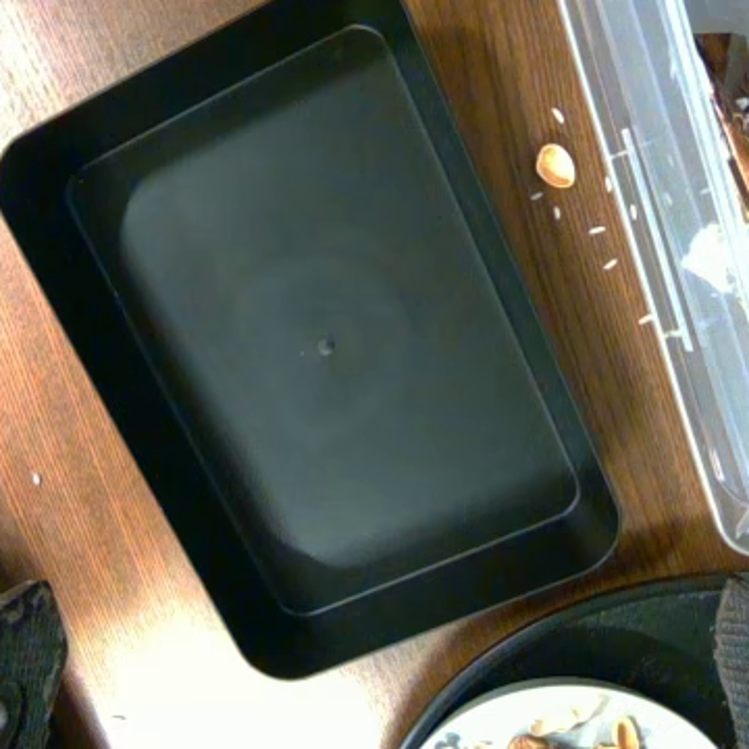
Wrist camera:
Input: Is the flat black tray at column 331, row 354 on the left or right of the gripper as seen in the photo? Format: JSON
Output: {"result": "left"}
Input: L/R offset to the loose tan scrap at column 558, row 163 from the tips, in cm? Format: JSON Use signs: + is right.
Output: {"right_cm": 7.3}
